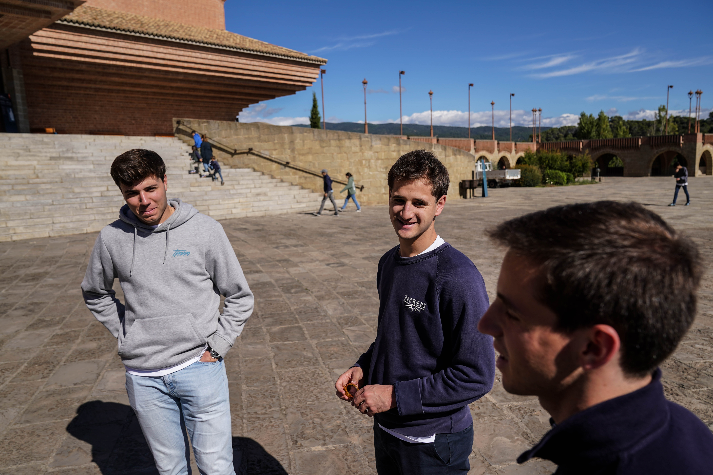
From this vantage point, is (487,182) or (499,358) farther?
(487,182)

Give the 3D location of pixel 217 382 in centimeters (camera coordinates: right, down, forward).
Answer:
(-65, 68, 214)

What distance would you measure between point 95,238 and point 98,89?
14.1 m

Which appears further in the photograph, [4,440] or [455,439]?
[4,440]

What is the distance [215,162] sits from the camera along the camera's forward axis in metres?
16.4

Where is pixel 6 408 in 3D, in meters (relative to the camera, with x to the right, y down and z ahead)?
(-2.63, 1.29, 3.42)

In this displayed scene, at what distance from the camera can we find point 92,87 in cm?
2130

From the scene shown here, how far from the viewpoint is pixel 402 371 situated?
1622mm

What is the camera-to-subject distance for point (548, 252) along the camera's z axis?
804 millimetres

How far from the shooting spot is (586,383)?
79cm

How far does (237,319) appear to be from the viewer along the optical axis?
219 cm

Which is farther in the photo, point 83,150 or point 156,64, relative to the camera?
point 156,64

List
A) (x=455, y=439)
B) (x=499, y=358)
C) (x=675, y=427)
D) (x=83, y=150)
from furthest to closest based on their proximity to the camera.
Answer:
(x=83, y=150)
(x=455, y=439)
(x=499, y=358)
(x=675, y=427)

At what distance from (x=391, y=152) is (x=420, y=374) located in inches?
727

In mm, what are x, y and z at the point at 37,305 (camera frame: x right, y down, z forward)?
(-4092, 867, 5848)

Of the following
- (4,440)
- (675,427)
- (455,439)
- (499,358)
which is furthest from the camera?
(4,440)

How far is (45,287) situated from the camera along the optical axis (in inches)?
261

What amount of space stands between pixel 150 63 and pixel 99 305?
21298 mm

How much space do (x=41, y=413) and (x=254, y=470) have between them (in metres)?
1.86

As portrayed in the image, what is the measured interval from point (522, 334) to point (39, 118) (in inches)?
1011

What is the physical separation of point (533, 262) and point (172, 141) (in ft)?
69.7

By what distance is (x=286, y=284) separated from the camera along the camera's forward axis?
21.7 feet

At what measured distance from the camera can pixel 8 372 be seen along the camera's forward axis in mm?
4051
